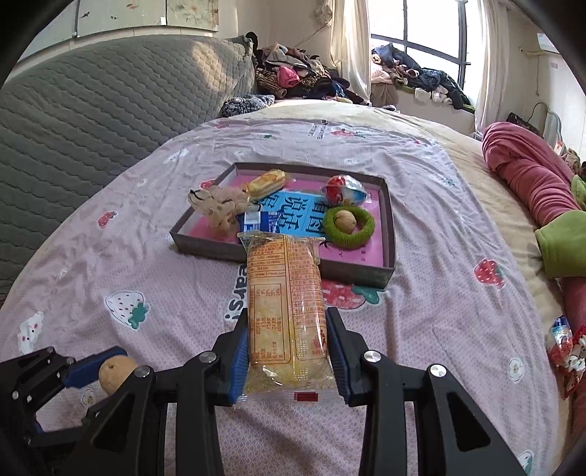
Determine whether the surface at (115, 232) is located at a distance greater than 6 in from the camera. (yes/no)
=> yes
From where this photo was taken, how far away is the surface at (275, 275)?
=> 4.6 in
So how far is the surface at (190, 160) from the surface at (115, 232)?
=> 11.9 in
Let me know the depth of the surface at (395, 96).
=> 74.0 in
The surface at (344, 356) — depth?
=> 3.2 in
The surface at (391, 304) from the surface at (275, 275), distance?
=> 6.8 in
